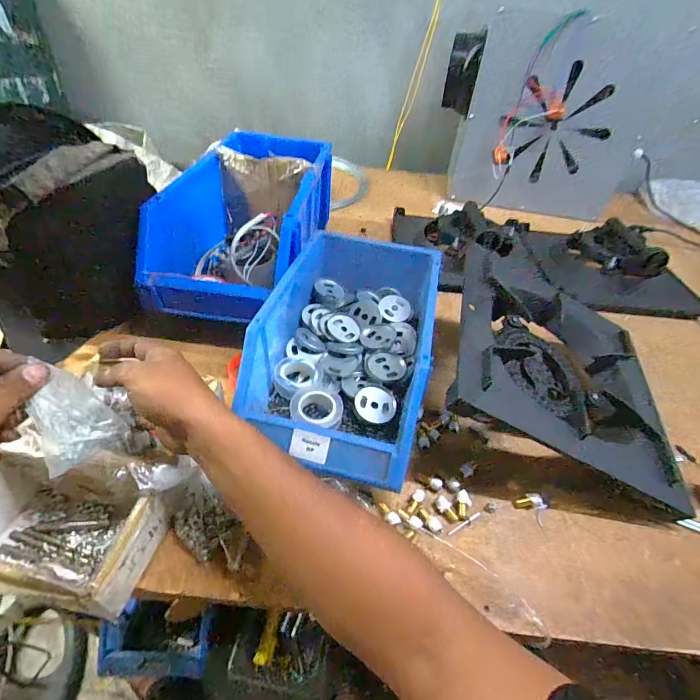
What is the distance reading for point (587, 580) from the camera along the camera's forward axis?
0.375m

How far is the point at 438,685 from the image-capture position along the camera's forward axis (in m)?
0.255

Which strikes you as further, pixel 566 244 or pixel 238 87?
pixel 238 87

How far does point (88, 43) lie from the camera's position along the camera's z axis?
1.199 meters

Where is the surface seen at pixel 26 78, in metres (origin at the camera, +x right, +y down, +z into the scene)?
(-0.932, -0.782, 1.127)

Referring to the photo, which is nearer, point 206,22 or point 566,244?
point 566,244

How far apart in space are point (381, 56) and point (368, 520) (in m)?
1.263

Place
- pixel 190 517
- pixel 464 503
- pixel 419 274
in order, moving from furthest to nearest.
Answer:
pixel 419 274
pixel 464 503
pixel 190 517

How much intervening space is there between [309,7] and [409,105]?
0.380 meters

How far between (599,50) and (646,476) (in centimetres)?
87.8

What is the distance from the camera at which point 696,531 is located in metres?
0.410

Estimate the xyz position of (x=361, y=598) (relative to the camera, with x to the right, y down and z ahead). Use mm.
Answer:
(8, 185, 287)

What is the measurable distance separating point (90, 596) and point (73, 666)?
3.084 ft

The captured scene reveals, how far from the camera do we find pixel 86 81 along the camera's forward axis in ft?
4.132

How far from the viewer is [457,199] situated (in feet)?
3.497

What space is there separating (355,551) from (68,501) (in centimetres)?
30.6

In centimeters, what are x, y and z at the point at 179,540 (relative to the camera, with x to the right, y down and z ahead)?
(-16.1, 17.9, 36.4)

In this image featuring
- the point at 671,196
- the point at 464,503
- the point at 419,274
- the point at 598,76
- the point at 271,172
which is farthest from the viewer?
the point at 671,196

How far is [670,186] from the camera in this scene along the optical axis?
1100 mm

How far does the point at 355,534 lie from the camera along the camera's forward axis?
298 millimetres

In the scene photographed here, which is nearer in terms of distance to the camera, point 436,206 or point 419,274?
point 419,274

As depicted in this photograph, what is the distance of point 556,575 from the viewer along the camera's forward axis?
0.374m

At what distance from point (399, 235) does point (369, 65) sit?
0.661 metres
